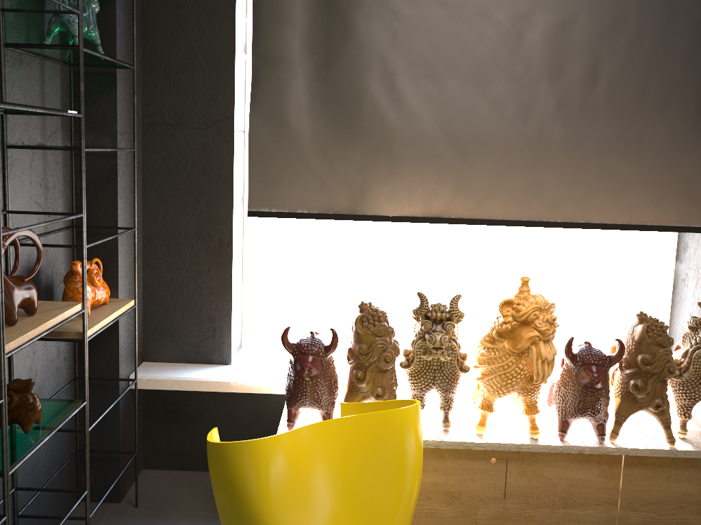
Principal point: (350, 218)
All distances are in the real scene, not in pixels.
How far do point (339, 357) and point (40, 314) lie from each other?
158 cm

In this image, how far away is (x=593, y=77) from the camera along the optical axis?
9.25 feet

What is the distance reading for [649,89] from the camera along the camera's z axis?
2824 mm

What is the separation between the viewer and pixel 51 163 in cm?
239

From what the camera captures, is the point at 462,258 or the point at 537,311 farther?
the point at 462,258

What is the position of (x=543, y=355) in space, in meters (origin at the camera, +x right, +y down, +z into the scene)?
(0.71, 0.50, 2.22)

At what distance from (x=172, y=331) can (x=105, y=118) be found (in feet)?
3.51

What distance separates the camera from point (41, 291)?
2342 millimetres

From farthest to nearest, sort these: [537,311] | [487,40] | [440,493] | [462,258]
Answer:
[462,258] → [487,40] → [440,493] → [537,311]

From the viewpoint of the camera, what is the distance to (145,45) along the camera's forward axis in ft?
9.24

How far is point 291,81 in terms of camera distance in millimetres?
2830

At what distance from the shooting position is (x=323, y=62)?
111 inches

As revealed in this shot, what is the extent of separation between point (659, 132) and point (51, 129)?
105 inches

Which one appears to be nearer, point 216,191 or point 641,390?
point 641,390

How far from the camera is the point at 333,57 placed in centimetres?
280

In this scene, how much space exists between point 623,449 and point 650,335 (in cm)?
46

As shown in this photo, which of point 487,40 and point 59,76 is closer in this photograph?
point 59,76

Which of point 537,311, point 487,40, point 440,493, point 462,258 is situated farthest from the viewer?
point 462,258

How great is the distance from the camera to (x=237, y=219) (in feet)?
9.91

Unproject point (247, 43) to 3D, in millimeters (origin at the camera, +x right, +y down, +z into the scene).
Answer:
(-525, -895, 3086)

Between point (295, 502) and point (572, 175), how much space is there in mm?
1992

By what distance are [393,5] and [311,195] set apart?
0.95 meters

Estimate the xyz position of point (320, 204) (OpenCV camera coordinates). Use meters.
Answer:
(-0.14, -0.07, 2.90)
